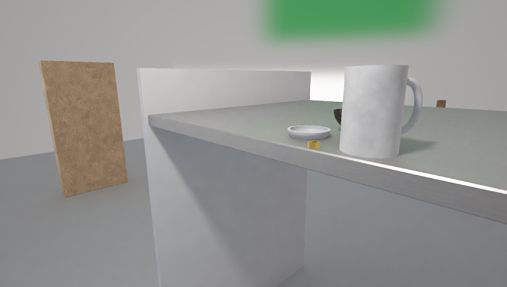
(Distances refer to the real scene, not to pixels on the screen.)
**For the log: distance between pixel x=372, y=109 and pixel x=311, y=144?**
0.09 m

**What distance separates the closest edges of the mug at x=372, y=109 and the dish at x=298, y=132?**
0.05 m

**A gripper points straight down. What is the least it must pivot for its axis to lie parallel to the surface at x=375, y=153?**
0 degrees

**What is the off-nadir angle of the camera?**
77 degrees

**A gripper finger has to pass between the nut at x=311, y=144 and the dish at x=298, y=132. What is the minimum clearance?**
0.04 m

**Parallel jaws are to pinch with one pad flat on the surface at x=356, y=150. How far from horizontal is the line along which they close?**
0 degrees

